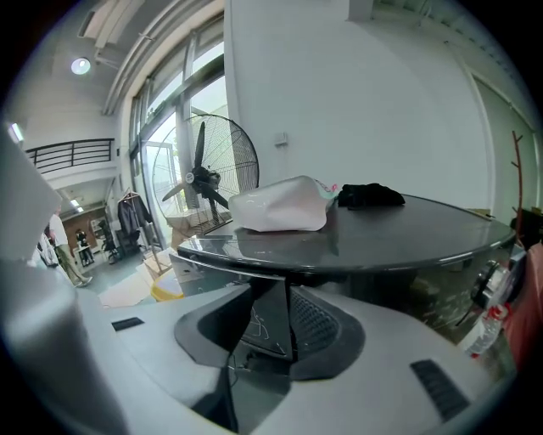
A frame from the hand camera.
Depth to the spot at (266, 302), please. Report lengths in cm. 10.7 centimeters
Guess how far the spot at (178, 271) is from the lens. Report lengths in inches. 5.8 inches
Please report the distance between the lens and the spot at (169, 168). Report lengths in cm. 251.5 centimeters
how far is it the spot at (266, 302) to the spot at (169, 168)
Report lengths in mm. 3710 millimeters
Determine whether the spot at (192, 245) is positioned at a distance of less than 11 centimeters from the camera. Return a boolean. False
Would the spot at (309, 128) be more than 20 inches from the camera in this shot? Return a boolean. True
